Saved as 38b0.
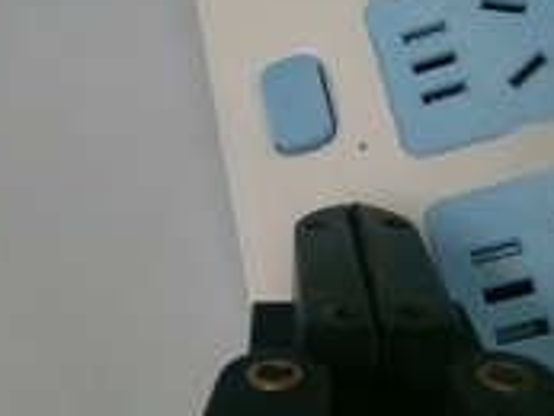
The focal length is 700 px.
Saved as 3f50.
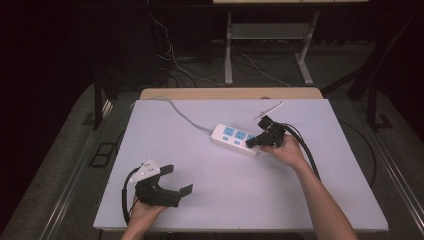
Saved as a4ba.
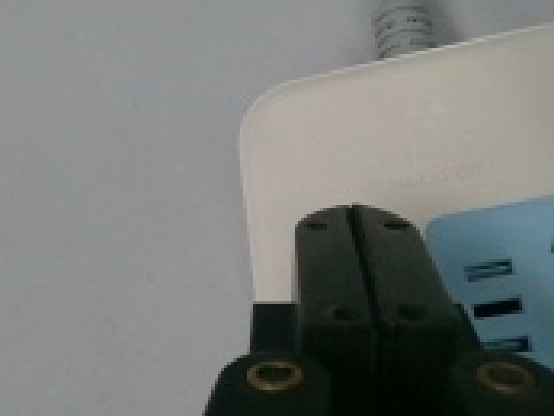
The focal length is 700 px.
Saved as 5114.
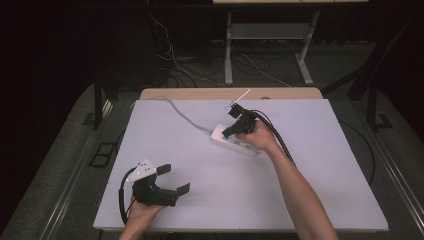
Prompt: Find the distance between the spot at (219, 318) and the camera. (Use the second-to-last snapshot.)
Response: approximately 15.6 cm

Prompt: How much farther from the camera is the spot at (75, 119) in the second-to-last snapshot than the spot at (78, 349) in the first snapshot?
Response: 2.7 cm

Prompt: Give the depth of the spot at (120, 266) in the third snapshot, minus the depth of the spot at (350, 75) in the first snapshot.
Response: 4.1 cm

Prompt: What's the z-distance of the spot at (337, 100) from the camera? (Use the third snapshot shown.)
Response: approximately 13.3 cm

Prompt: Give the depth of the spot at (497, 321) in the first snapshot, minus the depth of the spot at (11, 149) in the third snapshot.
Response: -7.9 cm

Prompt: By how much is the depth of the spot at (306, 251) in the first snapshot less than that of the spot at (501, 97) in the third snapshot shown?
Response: 3.8 cm

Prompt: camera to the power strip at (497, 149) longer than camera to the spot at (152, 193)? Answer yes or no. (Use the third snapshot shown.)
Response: no

